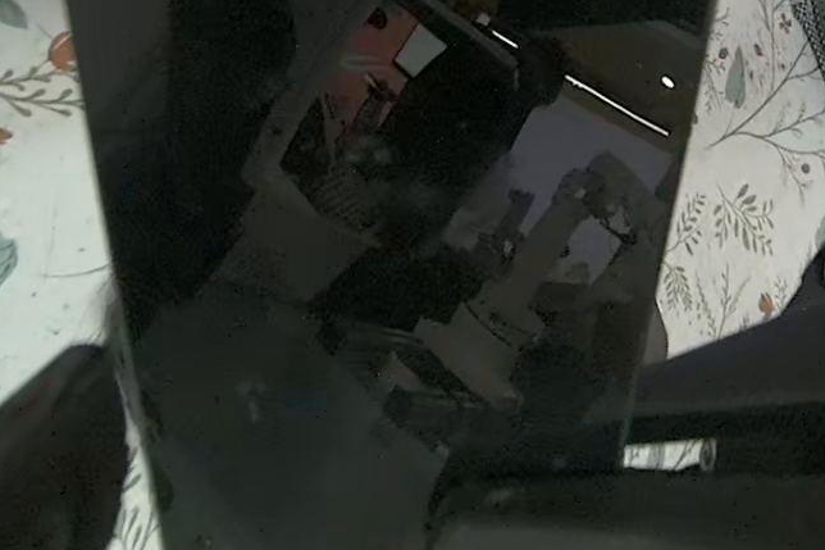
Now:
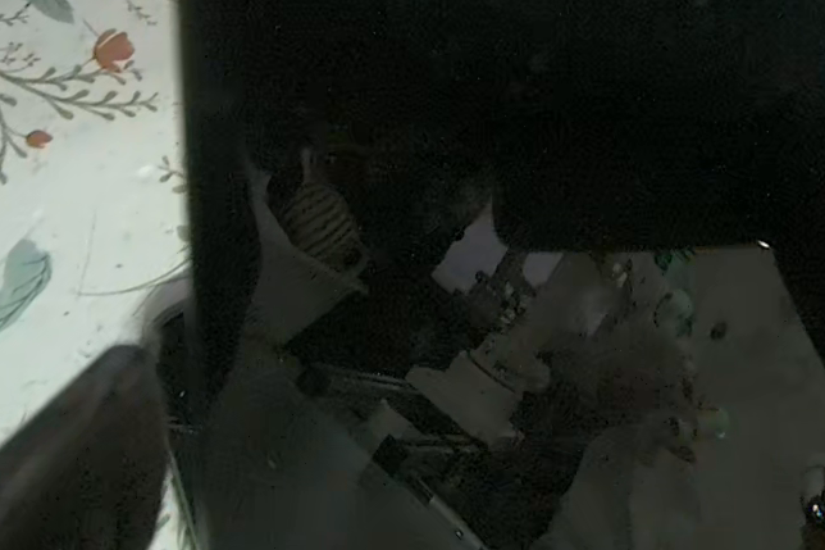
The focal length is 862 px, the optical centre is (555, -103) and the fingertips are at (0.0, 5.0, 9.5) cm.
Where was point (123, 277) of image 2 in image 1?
[86, 259]
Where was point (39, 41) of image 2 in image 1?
out of view
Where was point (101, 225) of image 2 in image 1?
[64, 211]
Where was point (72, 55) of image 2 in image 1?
[28, 58]
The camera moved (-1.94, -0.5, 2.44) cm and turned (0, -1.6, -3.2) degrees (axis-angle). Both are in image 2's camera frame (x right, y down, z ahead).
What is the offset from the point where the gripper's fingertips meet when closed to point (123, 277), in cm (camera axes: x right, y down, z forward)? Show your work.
Same point in image 1: (86, 259)
Lens distortion: small
With the camera's turn undone = (86, 259) rotated by (0, 1.6, 3.2) degrees = (98, 228)
Disparity in y = 228 - 277 = -49 px
Pixels from centre = 228 - (-103) = 331 px
Depth = (focal length × move down - pixels from centre × move ahead) / disparity = (862 × (-0.5) - 331 × 2.44) / (-49) = (-431 - 807.64) / (-49) = -1238.64 / (-49) = 25.3 cm
Right of the camera ≈ -12.6 cm
Down from the camera ≈ 10.4 cm
From the fingertips = (right, down, depth) - fingertips = (-12.6, 10.4, 25.3) - (0.0, 5.0, 9.5) = (-12.6, 5.4, 15.8) cm
Between the fingers? no
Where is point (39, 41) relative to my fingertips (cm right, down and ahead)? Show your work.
Same point in image 1: out of view, so can't triangulate
Estimated depth ≈ 24.8 cm
Right of the camera ≈ -14.8 cm
Down from the camera ≈ 3.9 cm
From the fingertips = (right, down, depth) - fingertips = (-14.8, 3.9, 24.8) - (0.0, 5.0, 9.5) = (-14.8, -1.1, 15.3) cm
Between the fingers? no
